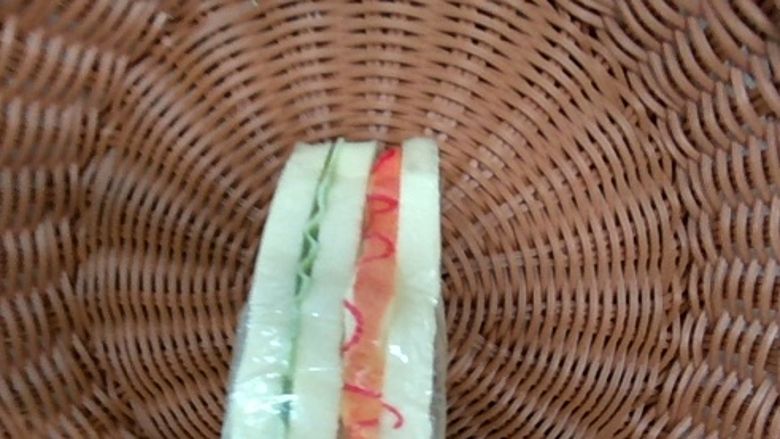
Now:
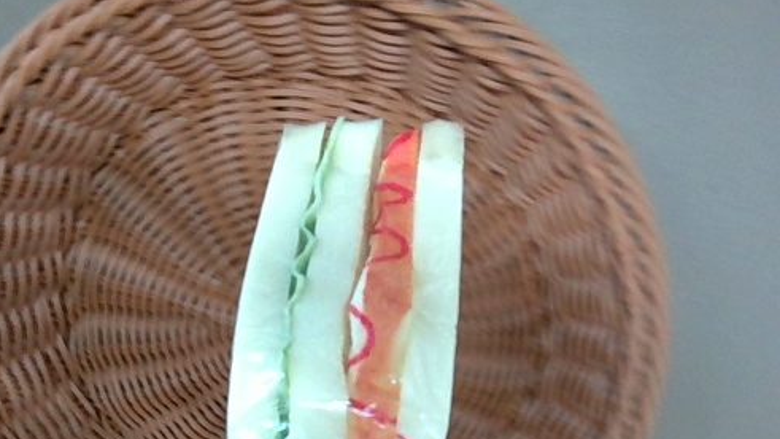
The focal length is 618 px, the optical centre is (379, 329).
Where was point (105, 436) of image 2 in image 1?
[109, 405]
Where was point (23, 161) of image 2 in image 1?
[39, 27]
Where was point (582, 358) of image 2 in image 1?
[735, 364]
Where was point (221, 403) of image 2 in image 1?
hidden
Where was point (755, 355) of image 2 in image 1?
out of view
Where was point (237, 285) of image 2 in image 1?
hidden
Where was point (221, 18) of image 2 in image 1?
out of view
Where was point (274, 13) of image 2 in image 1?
out of view
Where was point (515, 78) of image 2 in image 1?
out of view
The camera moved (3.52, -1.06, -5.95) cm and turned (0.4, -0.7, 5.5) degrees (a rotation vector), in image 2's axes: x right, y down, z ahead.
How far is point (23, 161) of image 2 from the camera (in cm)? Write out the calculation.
Match in image 1: (39, 27)
Lens distortion: small
Without the rotation = (39, 27) rotated by (-0.4, 0.7, -5.5) degrees = (23, 68)
Shift in y = 68 - 161 = -93 px
Pixels from centre = 68 - 329 = -261 px
Depth = (focal length * move down - pixels from centre * move ahead) / shift = (618 * (-1.06) - (-261) * (-5.95)) / (-93) = (-655.08 - 1552.95) / (-93) = -2208.03 / (-93) = 23.7 cm
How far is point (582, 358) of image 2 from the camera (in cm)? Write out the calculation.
Match in image 1: (735, 364)
Lens distortion: small
Without the rotation = (735, 364) rotated by (-0.4, 0.7, -5.5) degrees = (747, 334)
Shift in x = 747 - 582 = 165 px
Pixels from centre = 747 - 379 = 368 px
Depth = (focal length * move right - pixels from centre * move ahead) / shift = (618 * 3.52 - 368 * (-5.95)) / 165 = (2175.36 - (-2189.6)) / 165 = 4364.96 / 165 = 26.5 cm
